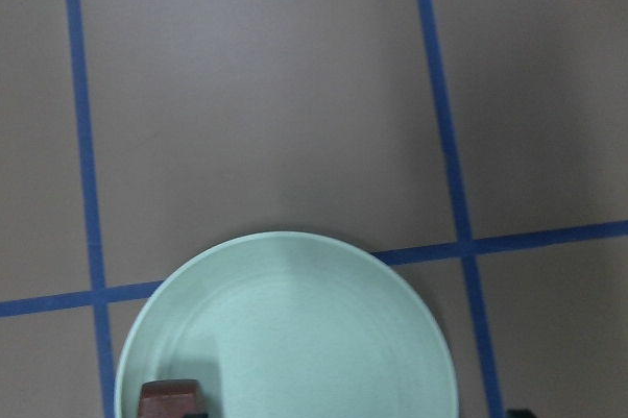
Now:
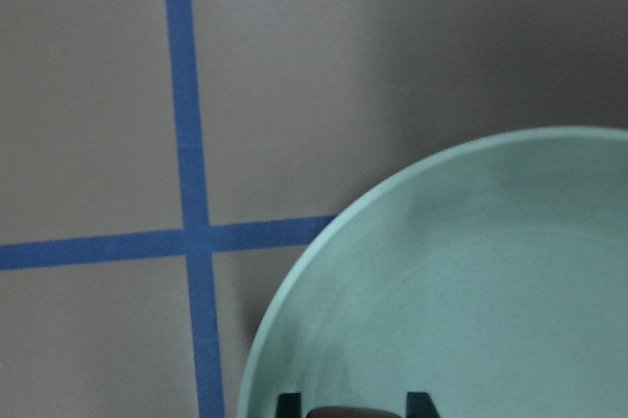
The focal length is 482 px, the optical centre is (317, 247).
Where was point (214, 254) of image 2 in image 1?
[108, 304]
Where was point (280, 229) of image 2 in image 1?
[146, 288]
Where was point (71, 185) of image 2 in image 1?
[26, 267]
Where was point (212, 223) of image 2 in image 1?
[108, 286]
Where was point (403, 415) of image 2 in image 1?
[216, 389]
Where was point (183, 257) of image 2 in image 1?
[90, 307]
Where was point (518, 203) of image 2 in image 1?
[271, 268]
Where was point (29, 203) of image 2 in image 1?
[1, 279]
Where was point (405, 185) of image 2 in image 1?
[201, 262]
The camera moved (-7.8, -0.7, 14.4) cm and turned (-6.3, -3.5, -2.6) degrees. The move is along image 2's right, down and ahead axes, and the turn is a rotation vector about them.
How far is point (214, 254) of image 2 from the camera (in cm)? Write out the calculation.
Same point in image 1: (108, 304)
Lens distortion: small
Corrected for the turn = (108, 304) rotated by (6.3, 3.5, 2.6) degrees = (142, 241)
Parallax in x = 142 - 214 = -72 px
Pixels from centre = 142 - 317 = -175 px
Depth = (focal length · move right - pixels from centre · move ahead) / parallax = (482 · (-7.8) - (-175) · 14.4) / (-72) = (-3759.6 - (-2520)) / (-72) = -1239.6 / (-72) = 17.2 cm
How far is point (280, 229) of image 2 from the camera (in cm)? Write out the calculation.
Same point in image 1: (146, 288)
Lens distortion: small
Corrected for the turn = (146, 288) rotated by (6.3, 3.5, 2.6) degrees = (178, 228)
Parallax in x = 178 - 280 = -102 px
Pixels from centre = 178 - 317 = -139 px
Depth = (focal length · move right - pixels from centre · move ahead) / parallax = (482 · (-7.8) - (-139) · 14.4) / (-102) = (-3759.6 - (-2001.6)) / (-102) = -1758 / (-102) = 17.2 cm
